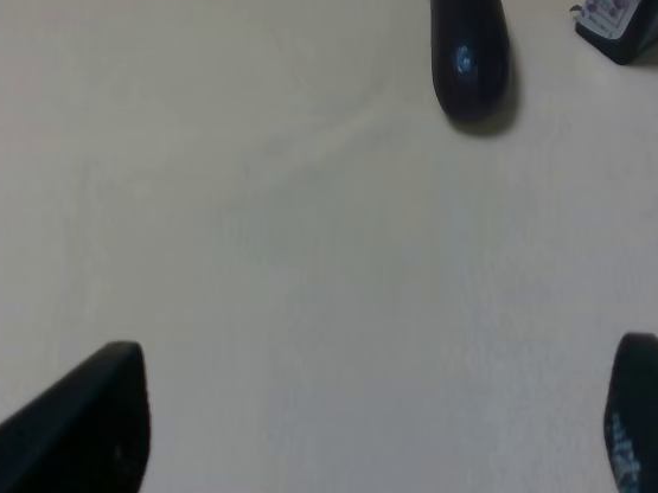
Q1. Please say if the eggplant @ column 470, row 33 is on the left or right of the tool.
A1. In the photo, the eggplant @ column 470, row 33 is found to the right of the gripper.

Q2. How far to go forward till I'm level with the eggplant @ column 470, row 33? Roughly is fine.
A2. Moving straight along its axis, the tool tip reaches the level of the eggplant @ column 470, row 33 after 0.26 m.

